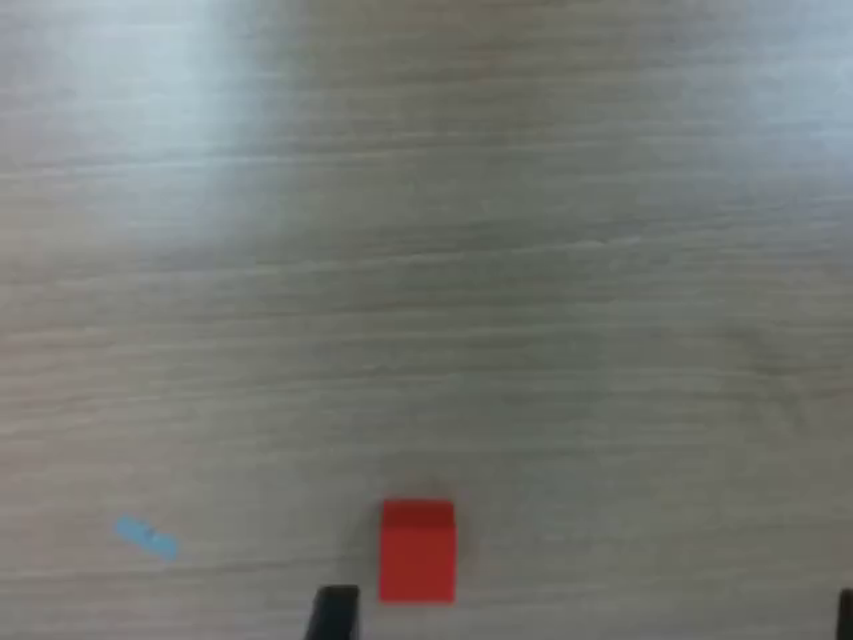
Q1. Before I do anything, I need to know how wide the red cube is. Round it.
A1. Approximately 1 inch

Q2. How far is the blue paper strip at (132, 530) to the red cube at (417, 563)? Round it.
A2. Approximately 4 inches

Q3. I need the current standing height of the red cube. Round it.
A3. Approximately 1 inch

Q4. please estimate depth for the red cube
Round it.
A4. Approximately 10 inches

